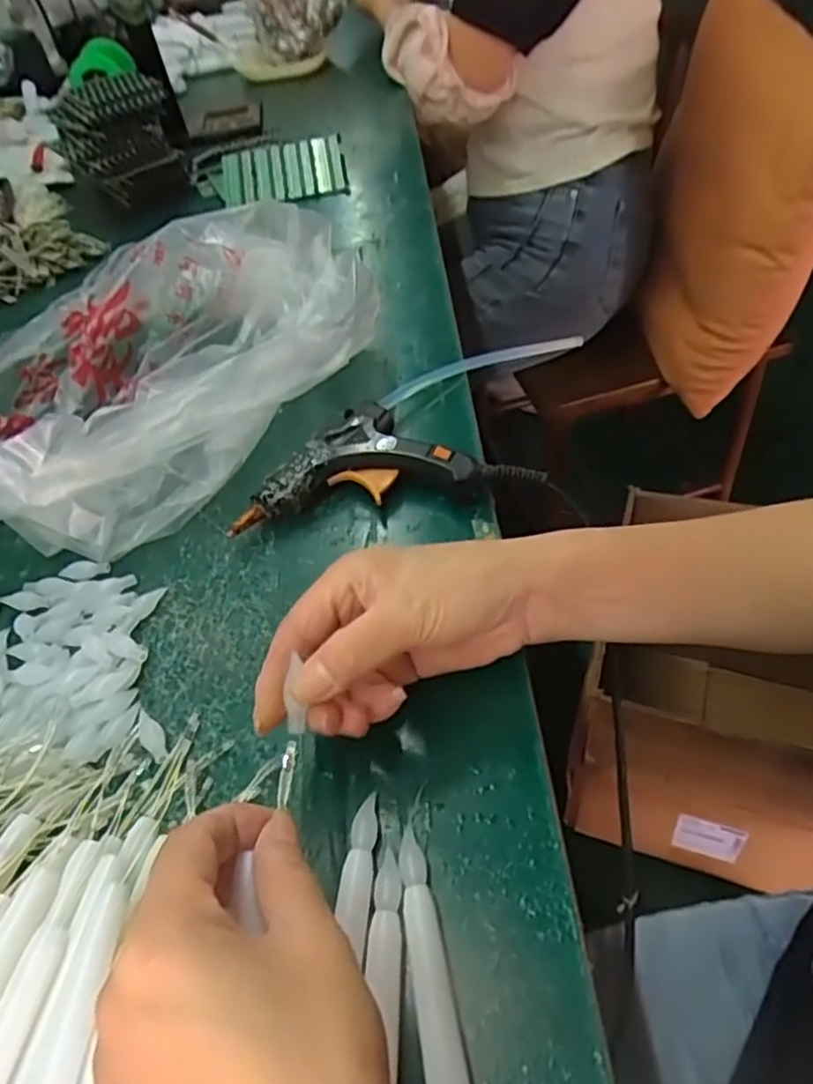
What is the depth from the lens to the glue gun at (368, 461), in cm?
41.8
